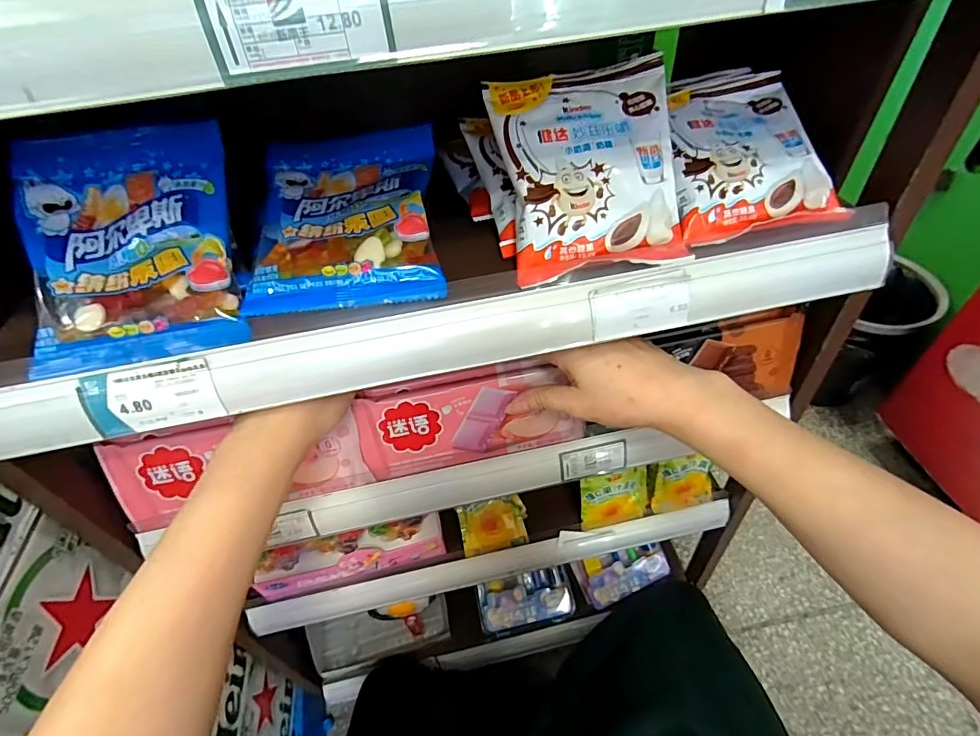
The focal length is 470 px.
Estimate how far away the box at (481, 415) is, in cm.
40.4
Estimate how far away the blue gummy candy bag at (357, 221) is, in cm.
32.4
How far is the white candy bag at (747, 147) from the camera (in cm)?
32.7
